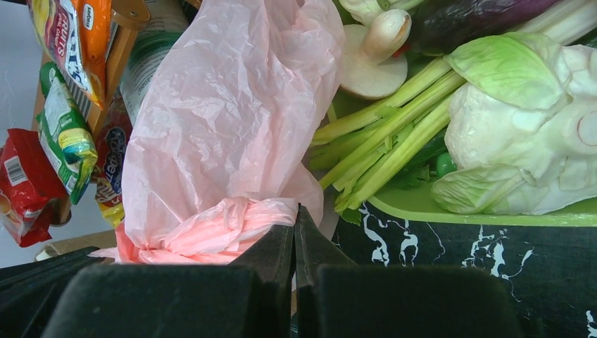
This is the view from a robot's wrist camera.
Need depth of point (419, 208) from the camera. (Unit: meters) 0.265m.
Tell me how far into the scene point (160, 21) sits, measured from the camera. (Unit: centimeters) 39.0cm.
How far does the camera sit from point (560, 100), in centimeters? 17.2cm.
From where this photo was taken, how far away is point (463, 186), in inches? 8.3in.
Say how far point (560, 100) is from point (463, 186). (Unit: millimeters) 73mm.
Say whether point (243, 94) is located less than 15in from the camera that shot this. Yes.
